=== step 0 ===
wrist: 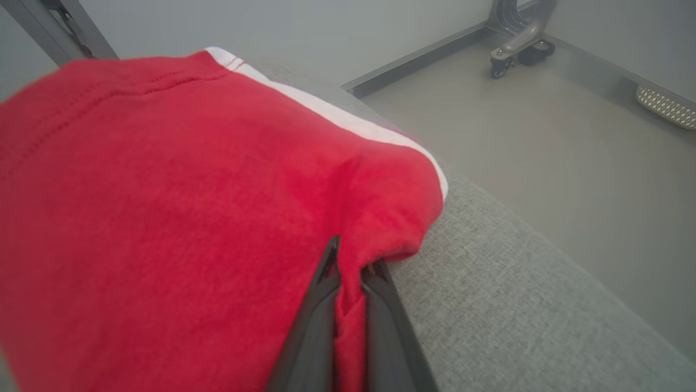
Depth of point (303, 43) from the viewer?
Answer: 51.6cm
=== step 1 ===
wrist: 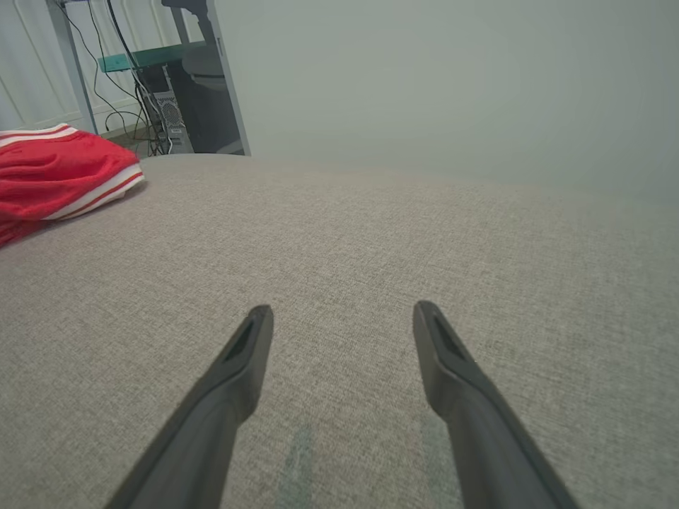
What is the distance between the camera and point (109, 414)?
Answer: 14.4cm
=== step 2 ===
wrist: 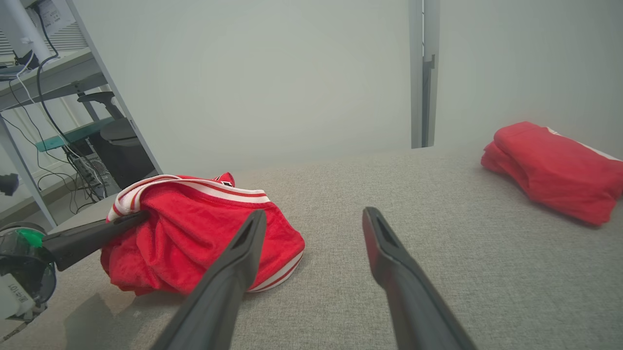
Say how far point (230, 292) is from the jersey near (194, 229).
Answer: 17.0cm
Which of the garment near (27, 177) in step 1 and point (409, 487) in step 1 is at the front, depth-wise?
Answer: point (409, 487) in step 1
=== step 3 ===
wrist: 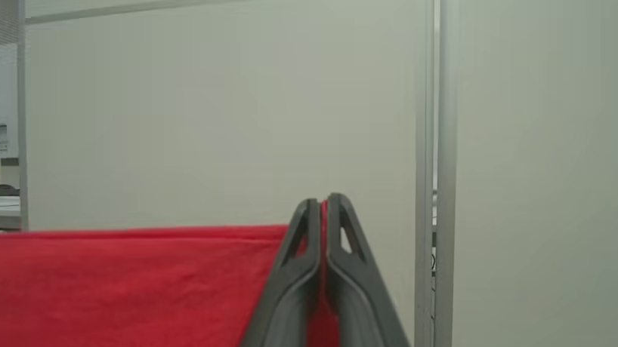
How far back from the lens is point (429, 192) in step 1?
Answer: 30.5cm
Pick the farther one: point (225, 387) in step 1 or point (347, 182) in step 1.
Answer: point (347, 182) in step 1
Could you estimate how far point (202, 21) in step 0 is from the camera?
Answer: 40.7cm
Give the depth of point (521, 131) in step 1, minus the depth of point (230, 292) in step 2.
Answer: 48.7cm
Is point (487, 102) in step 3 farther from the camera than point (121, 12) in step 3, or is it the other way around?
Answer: point (121, 12) in step 3
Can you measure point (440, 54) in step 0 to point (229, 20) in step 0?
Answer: 60.5cm
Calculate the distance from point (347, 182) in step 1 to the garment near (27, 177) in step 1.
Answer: 28.5cm
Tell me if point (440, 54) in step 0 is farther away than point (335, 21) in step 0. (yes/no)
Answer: yes
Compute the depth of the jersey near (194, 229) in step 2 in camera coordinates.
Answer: 21.8cm
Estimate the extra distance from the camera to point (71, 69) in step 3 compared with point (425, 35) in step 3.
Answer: 18.6cm
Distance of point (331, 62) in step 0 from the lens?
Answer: 58.1cm
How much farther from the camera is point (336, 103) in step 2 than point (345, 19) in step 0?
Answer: 19.4cm
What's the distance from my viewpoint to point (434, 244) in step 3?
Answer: 73.5cm
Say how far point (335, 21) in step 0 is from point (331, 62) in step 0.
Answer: 7.7cm
